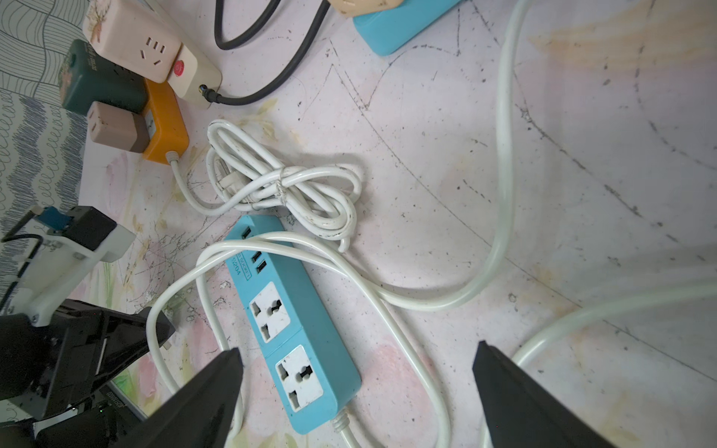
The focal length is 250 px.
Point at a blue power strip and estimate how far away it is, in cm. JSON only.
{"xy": [314, 374], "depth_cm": 17.3}
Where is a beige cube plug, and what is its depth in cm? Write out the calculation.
Pixel: (115, 126)
Edge pixels: (112, 146), (123, 109)
Size in pixels = sqrt((123 - 112)**2 + (146 - 109)**2) = 39 px
True size ~ 4.2 cm
Depth = focal length * true size / size in pixels = 250 * 4.2 / 39 = 26.9 cm
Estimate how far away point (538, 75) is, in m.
0.15
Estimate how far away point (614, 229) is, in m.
0.13
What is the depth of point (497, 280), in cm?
15.4
